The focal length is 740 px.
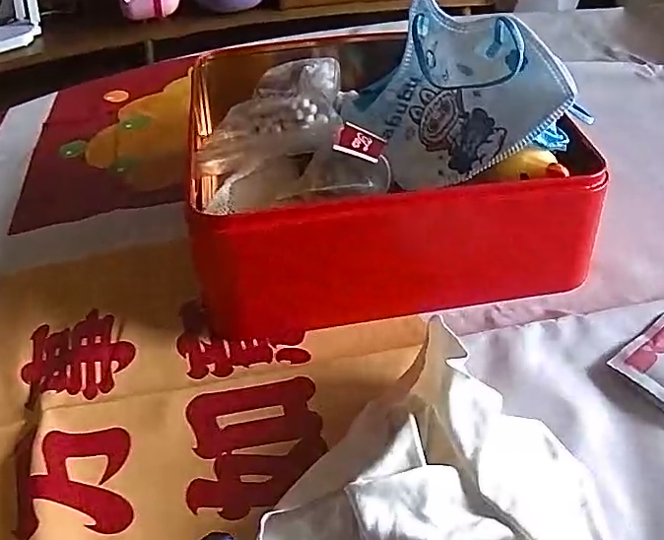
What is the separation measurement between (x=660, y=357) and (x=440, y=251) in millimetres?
102

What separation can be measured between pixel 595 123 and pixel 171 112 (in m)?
0.286

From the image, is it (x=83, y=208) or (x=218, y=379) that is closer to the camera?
(x=218, y=379)

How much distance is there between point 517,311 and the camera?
32.2cm

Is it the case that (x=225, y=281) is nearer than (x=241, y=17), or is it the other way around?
(x=225, y=281)

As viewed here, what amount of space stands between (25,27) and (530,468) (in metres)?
1.724

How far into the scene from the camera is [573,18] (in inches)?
24.68

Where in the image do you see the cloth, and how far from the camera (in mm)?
[452, 525], 218 mm

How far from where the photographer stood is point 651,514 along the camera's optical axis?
23.2cm

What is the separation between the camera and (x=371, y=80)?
0.443 meters

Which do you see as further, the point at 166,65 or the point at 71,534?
the point at 166,65

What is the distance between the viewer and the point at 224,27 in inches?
63.28

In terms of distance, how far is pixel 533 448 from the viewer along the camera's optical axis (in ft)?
0.784

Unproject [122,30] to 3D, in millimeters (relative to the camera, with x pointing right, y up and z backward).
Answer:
(-496, 552, -1593)

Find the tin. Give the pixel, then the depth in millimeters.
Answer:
(393, 244), 299 millimeters

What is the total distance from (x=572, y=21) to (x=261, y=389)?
0.496 metres

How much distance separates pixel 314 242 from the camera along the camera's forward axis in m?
0.291

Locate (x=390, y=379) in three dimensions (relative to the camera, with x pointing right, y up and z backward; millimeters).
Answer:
(23, -43, -287)

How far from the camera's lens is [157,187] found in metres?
0.418
